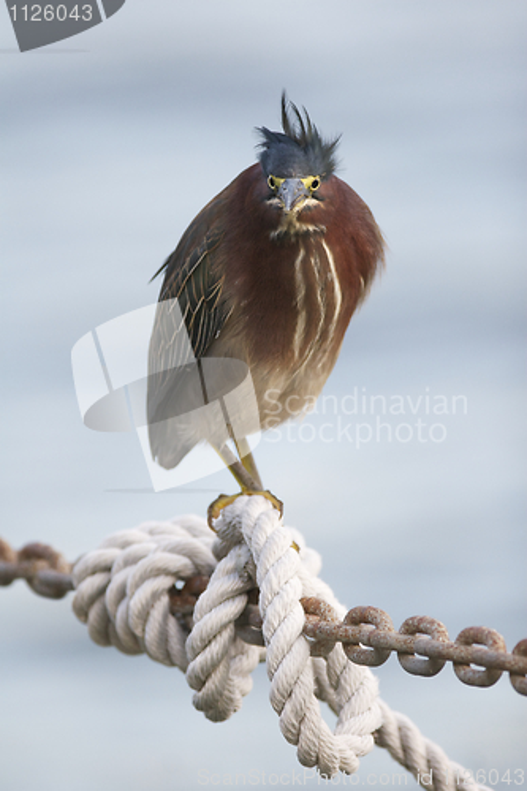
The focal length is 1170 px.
From where this photo was taken, how far away is the green heron?
Roughly 31.2 inches
Find the depth of the spot at pixel 301,263.
Roughly 30.5 inches
depth from camera for the spot at pixel 90,399
Roughly 33.8 inches
camera to the spot at pixel 347,211 distance pls
Roughly 31.5 inches
More than 50 inches between the camera and the spot at pixel 230,307?
Nope
